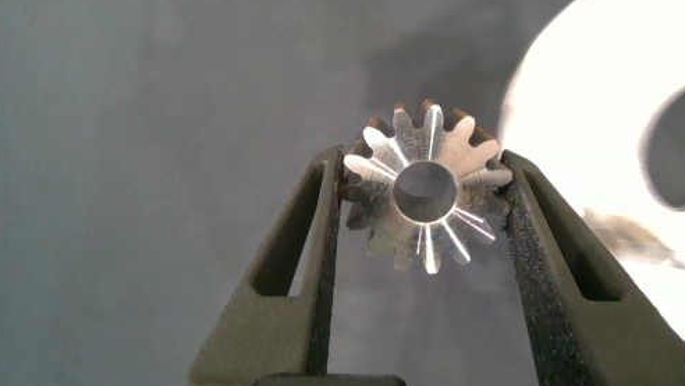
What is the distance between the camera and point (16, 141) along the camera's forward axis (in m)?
0.205

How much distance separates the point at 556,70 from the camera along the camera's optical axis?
154 millimetres

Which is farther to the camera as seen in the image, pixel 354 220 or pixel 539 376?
pixel 354 220

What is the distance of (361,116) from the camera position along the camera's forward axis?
17.6 cm

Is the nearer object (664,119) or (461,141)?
(461,141)

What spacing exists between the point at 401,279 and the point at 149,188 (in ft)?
0.375

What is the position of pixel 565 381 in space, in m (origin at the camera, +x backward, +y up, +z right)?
(-0.074, -0.032, 0.038)

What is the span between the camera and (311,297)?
7.7cm

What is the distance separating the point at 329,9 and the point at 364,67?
25mm

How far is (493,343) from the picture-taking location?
19.5 centimetres

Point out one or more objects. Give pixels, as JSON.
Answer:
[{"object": "shiny silver toothed gear", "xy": [428, 188]}]

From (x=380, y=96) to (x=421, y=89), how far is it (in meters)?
0.016

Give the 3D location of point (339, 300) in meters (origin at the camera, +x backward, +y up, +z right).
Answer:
(-0.201, -0.047, -0.001)

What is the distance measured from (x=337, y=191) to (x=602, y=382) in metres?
0.064

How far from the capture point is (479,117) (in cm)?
16.8

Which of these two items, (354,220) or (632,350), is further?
(354,220)

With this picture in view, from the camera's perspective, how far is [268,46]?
0.175 meters

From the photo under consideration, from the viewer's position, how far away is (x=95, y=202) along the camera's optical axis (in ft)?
0.678
